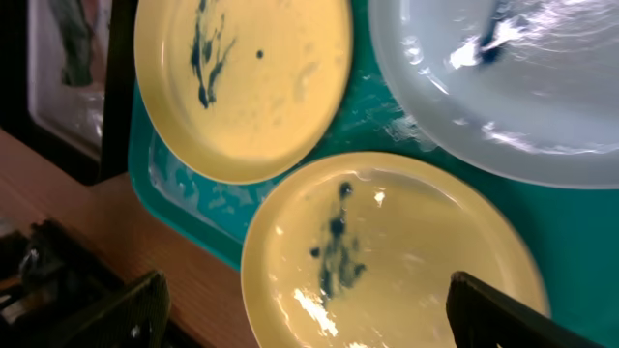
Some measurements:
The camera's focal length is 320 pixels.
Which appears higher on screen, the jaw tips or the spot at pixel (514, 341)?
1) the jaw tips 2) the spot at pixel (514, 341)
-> 1) the jaw tips
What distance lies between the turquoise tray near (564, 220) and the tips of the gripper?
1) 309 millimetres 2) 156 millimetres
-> 2) 156 millimetres
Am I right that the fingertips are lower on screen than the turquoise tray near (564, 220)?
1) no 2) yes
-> 2) yes
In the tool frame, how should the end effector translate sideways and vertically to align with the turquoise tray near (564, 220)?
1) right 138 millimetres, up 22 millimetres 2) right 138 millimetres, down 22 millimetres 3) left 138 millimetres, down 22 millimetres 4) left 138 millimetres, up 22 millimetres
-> 2) right 138 millimetres, down 22 millimetres
